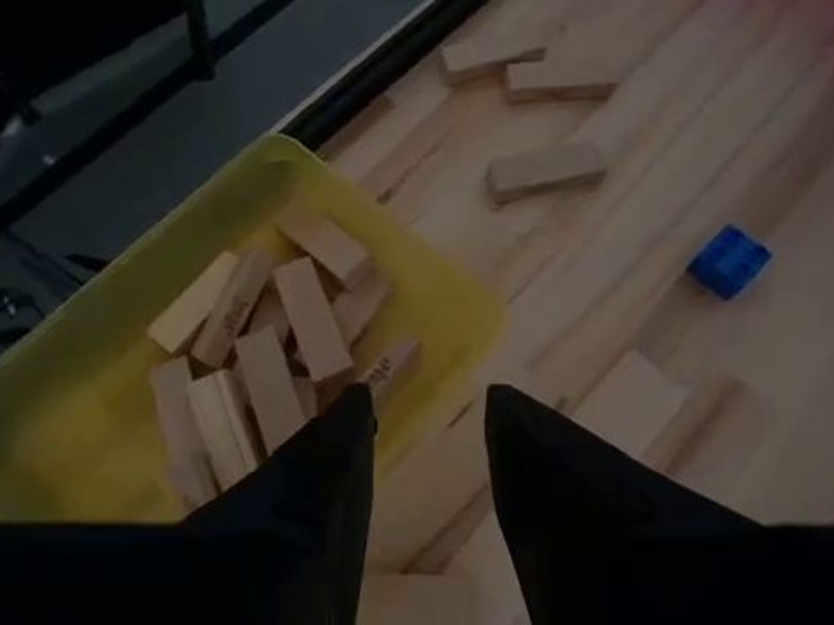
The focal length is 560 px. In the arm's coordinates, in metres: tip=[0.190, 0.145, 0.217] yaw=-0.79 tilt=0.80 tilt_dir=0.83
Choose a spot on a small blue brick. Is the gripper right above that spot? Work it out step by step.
Small blue brick: pixel (734, 257)
Spot straight below the gripper: (427, 527)
Gap right in the picture ≈ 0.190 m
Gap up in the picture ≈ 0.149 m
Picture right, in the arm's axes = (cos(yaw), sin(yaw)) = (cos(-0.79), sin(-0.79)) = (0.704, -0.710)
Picture up, in the arm's axes = (-sin(yaw), cos(yaw)) = (0.710, 0.704)
Move = gap right × picture right + gap up × picture up = 0.190 × (0.704, -0.710) + 0.149 × (0.710, 0.704) = (0.240, -0.030) m
Target = tip + move = (0.190, 0.145) + (0.240, -0.030) = (0.430, 0.115) m
Length of the move = √(0.240² + (-0.030)²) = 0.242 m
Lined up (within 0.02 m)? 0.242 ≥ 0.02, so no
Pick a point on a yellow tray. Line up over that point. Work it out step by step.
Yellow tray: pixel (42, 436)
Spot straight below the gripper: (427, 527)
Gap right in the picture ≈ -0.232 m
Gap up in the picture ≈ 0.053 m
Picture right, in the arm's axes = (cos(yaw), sin(yaw)) = (cos(-0.79), sin(-0.79)) = (0.704, -0.710)
Picture up, in the arm's axes = (-sin(yaw), cos(yaw)) = (0.710, 0.704)
Move = gap right × picture right + gap up × picture up = -0.232 × (0.704, -0.710) + 0.053 × (0.710, 0.704) = (-0.126, 0.202) m
Target = tip + move = (0.190, 0.145) + (-0.126, 0.202) = (0.064, 0.347) m
Length of the move = √((-0.126)² + 0.202²) = 0.238 m
Lined up to begin with (within 0.02 m)? 0.238 ≥ 0.02, so no
